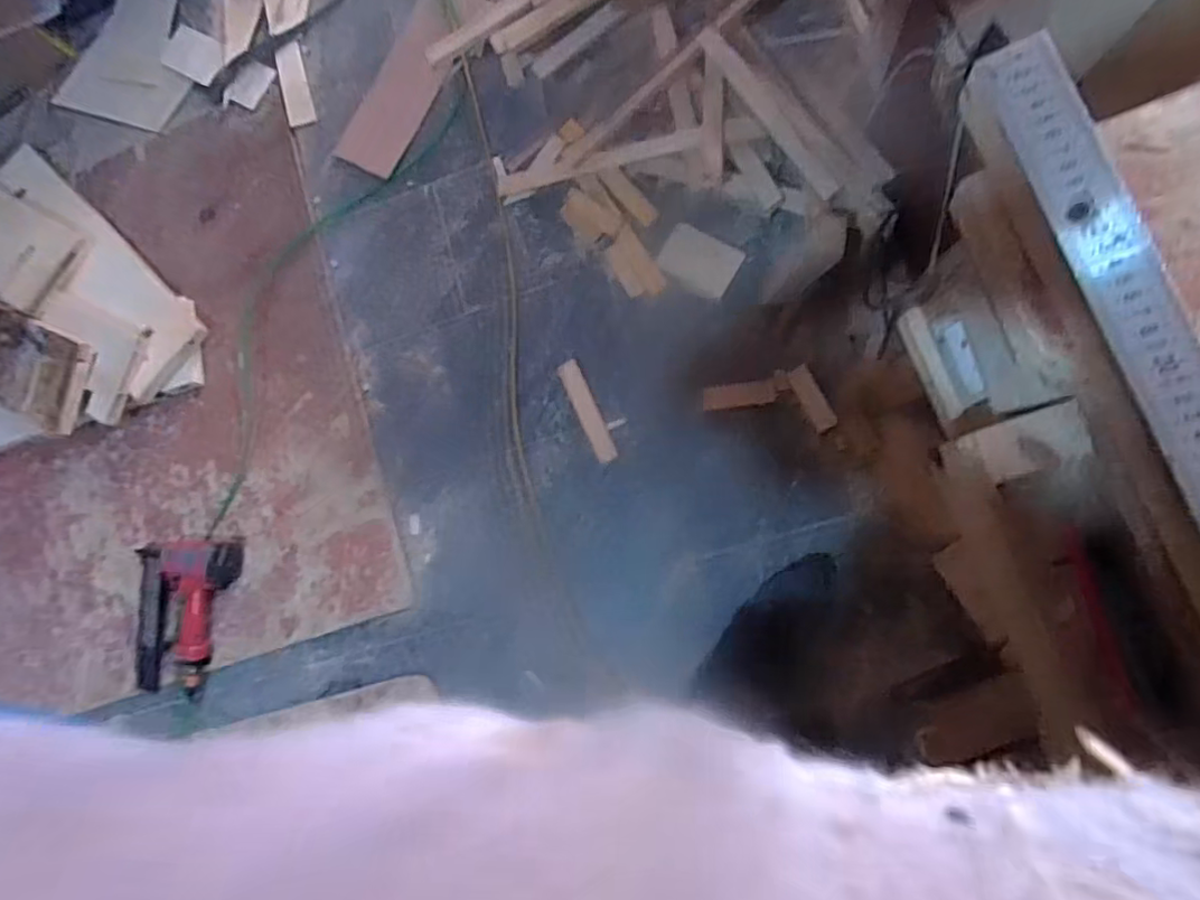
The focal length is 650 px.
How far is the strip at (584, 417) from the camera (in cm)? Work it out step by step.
Edges: (564, 362), (611, 462)
True size: about 21.7 cm
Apparent size = sqrt((611 - 564)^2 + (462 - 362)^2) = 110 px
Depth = focal length * true size / apparent size = 650 * 21.7 / 110 = 128.2 cm
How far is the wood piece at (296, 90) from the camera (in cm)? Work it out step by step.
Edges: (284, 45), (304, 126)
True size: about 18.6 cm
Apparent size = sqrt((304 - 284)^2 + (126 - 45)^2) = 83 px
Depth = focal length * true size / apparent size = 650 * 18.6 / 83 = 145.7 cm
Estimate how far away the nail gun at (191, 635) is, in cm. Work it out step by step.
Edges: (189, 538), (189, 699)
True size: about 33.2 cm
Apparent size = 699 - 538 = 161 px
Depth = focal length * true size / apparent size = 650 * 33.2 / 161 = 134.0 cm
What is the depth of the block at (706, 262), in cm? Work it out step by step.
Edges: (665, 240), (733, 280)
True size: about 15.1 cm
Apparent size = sqrt((733 - 665)^2 + (280 - 240)^2) = 79 px
Depth = focal length * true size / apparent size = 650 * 15.1 / 79 = 124.2 cm
